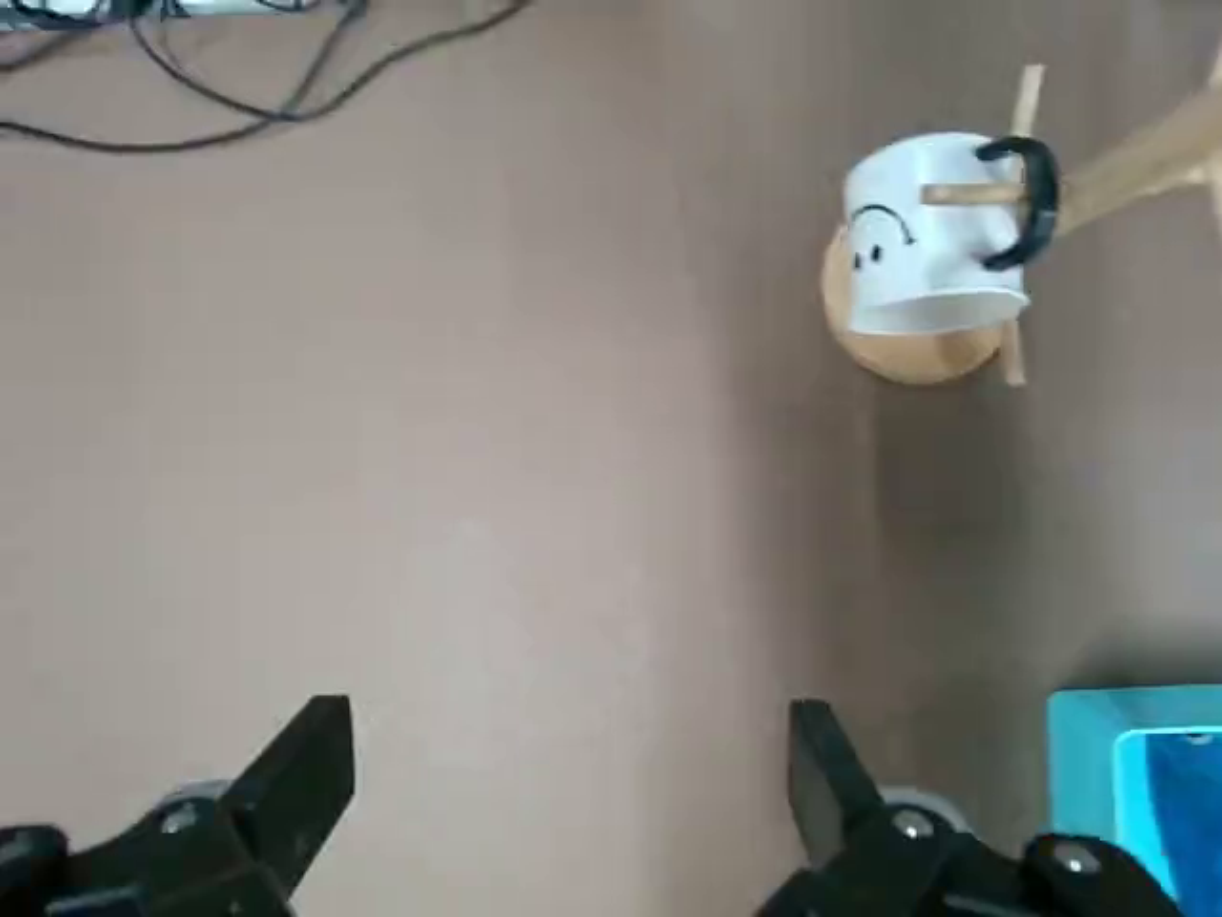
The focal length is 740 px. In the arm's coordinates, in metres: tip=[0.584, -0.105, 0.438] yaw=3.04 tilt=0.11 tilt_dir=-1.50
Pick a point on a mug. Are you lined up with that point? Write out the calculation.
Mug: at (936, 266)
Spot straight below the gripper: (624, 522)
Gap right in the picture ≈ 0.166 m
Gap up in the picture ≈ 0.150 m
Picture right, in the arm's axes = (cos(yaw), sin(yaw)) = (cos(3.04), sin(3.04)) = (-0.995, 0.101)
Picture up, in the arm's axes = (-sin(yaw), cos(yaw)) = (-0.101, -0.995)
Move = gap right · picture right + gap up · picture up = 0.166 · (-0.995, 0.101) + 0.150 · (-0.101, -0.995) = (-0.180, -0.132) m
Goal = tip + move = (0.584, -0.105) + (-0.180, -0.132) = (0.404, -0.237) m
Distance to move = √((-0.180)² + (-0.132)²) = 0.223 m
Lined up (within 0.02 m)? 0.223 ≥ 0.02, so no
